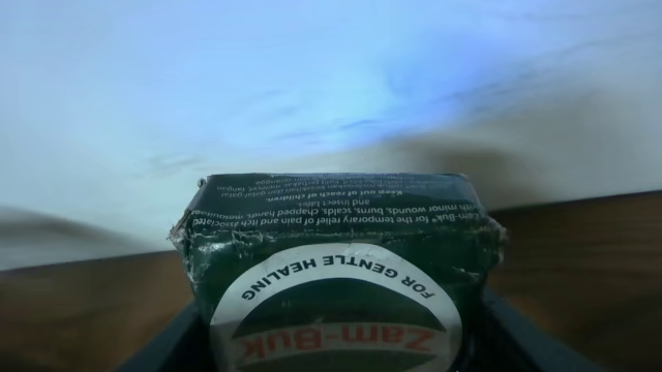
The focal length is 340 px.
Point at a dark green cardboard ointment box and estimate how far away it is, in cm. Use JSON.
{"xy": [338, 259], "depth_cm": 5.8}
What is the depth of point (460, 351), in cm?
6.9
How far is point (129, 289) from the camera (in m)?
0.416
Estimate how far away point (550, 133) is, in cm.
21.2
